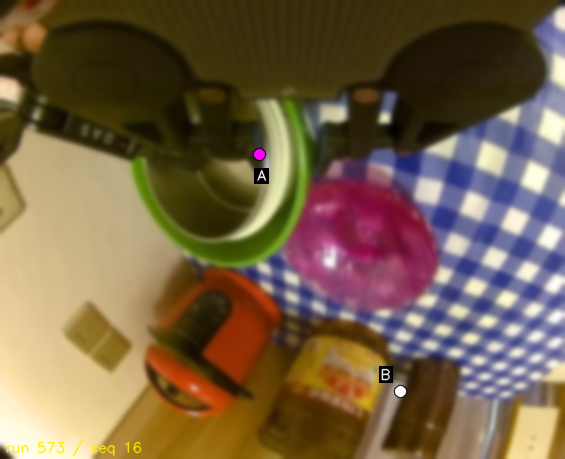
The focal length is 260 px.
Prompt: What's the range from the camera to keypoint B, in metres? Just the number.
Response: 0.484

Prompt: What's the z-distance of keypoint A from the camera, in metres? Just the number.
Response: 0.115

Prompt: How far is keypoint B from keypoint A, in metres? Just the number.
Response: 0.601

